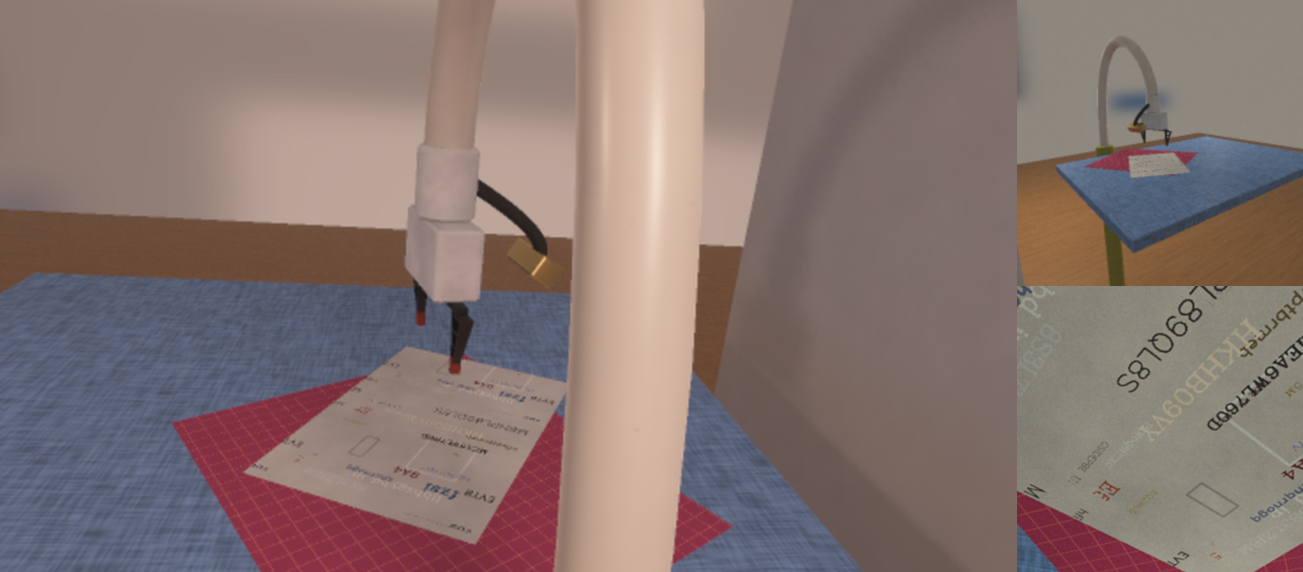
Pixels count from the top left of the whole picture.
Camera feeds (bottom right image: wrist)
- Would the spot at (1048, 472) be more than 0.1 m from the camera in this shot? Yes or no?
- yes
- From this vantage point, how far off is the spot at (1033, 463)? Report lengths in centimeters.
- 19.3 cm
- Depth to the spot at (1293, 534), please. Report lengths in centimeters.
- 23.4 cm
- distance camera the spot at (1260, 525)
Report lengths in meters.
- 0.228 m
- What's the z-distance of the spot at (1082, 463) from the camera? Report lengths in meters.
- 0.193 m
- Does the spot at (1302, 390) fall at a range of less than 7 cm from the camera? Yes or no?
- no
